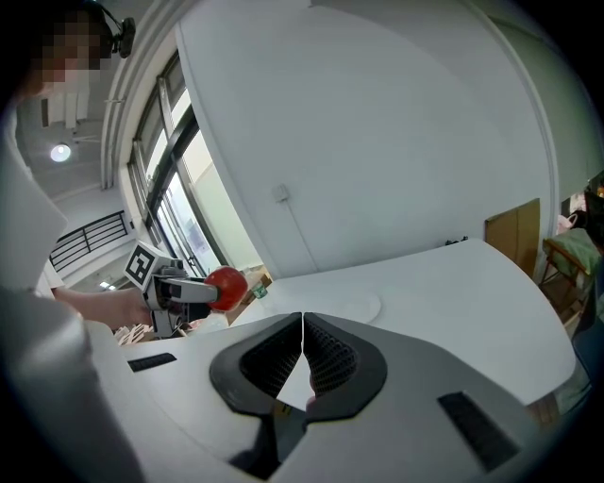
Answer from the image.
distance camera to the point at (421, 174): 51.1cm
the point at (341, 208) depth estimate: 69.2cm
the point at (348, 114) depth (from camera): 51.8cm
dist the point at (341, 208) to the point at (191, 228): 194.2cm
